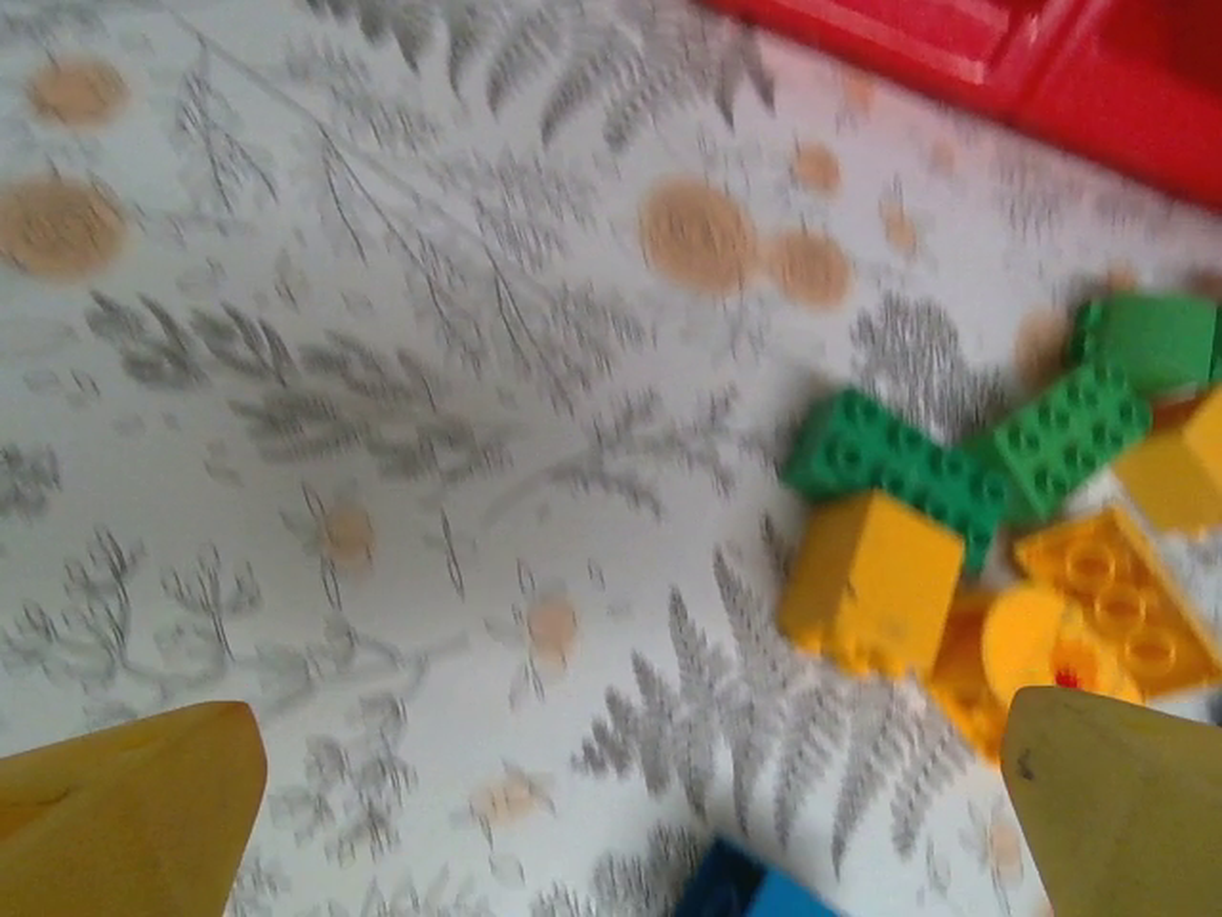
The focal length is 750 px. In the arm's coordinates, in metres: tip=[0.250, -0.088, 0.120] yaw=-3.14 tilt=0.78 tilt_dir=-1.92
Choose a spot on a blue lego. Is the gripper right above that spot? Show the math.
Blue lego: pixel (732, 883)
Where the gripper would land: (499, 699)
Offset right in the picture ≈ 0.056 m
Offset up in the picture ≈ -0.044 m
Picture right, in the arm's axes = (cos(yaw), sin(yaw)) = (cos(-3.14), sin(-3.14)) = (-1.000, -0.002)
Picture up, in the arm's axes = (-sin(yaw), cos(yaw)) = (0.002, -1.000)
Move = offset right × picture right + offset up × picture up = 0.056 × (-1.000, -0.002) + (-0.044) × (0.002, -1.000) = (-0.056, 0.044) m
Target = tip + move = (0.250, -0.088) + (-0.056, 0.044) = (0.194, -0.044) m
Distance to move = √((-0.056)² + 0.044²) = 0.071 m
Lined up (within 0.02 m)? 0.071 ≥ 0.02, so no
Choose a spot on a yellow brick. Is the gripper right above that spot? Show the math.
Yellow brick: pixel (875, 568)
Where the gripper would land: (499, 699)
Offset right in the picture ≈ 0.093 m
Offset up in the picture ≈ 0.032 m
Picture right, in the arm's axes = (cos(yaw), sin(yaw)) = (cos(-3.14), sin(-3.14)) = (-1.000, -0.002)
Picture up, in the arm's axes = (-sin(yaw), cos(yaw)) = (0.002, -1.000)
Move = offset right × picture right + offset up × picture up = 0.093 × (-1.000, -0.002) + 0.032 × (0.002, -1.000) = (-0.093, -0.032) m
Target = tip + move = (0.250, -0.088) + (-0.093, -0.032) = (0.157, -0.120) m
Distance to move = √((-0.093)² + (-0.032)²) = 0.098 m
Lined up (within 0.02 m)? 0.098 ≥ 0.02, so no
